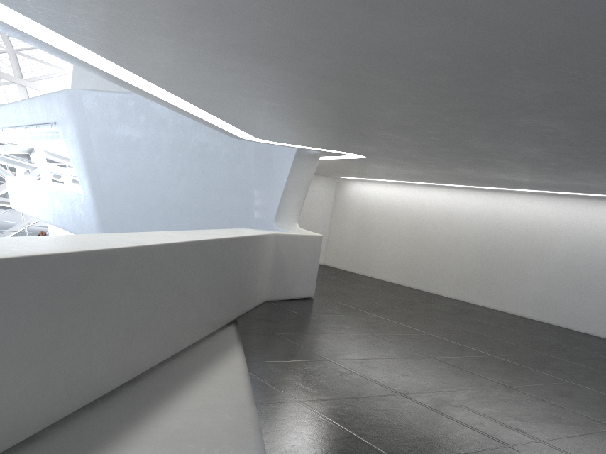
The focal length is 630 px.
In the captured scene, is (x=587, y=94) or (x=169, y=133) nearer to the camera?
(x=587, y=94)

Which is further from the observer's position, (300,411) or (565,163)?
(565,163)

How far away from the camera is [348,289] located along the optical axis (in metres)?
20.1

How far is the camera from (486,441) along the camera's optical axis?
7.32 metres

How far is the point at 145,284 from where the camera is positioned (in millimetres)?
7849

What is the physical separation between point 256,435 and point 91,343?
78.5 inches

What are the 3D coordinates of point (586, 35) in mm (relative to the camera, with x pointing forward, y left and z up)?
(4482, -2051, 1389)

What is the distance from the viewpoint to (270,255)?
15.0 metres

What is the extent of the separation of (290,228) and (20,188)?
2312 centimetres

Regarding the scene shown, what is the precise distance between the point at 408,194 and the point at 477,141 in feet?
43.4

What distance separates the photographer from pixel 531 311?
19099 mm

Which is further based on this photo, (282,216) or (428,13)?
(282,216)

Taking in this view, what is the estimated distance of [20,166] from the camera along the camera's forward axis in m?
50.1

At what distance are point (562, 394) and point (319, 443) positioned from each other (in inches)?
212

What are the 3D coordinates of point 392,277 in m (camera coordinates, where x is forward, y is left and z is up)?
(24.16, -3.43, -1.95)

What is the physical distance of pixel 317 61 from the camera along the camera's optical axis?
622 centimetres

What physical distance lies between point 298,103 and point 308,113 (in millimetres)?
793

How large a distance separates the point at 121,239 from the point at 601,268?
563 inches

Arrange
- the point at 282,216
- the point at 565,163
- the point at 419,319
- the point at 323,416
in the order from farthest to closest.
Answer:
the point at 282,216 > the point at 419,319 > the point at 565,163 > the point at 323,416

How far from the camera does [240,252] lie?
12.2 meters

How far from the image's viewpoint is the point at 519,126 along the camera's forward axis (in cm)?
868

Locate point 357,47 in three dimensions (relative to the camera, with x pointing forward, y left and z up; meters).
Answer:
(5.53, -0.49, 1.59)

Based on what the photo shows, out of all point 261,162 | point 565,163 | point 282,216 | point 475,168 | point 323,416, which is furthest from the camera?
point 261,162
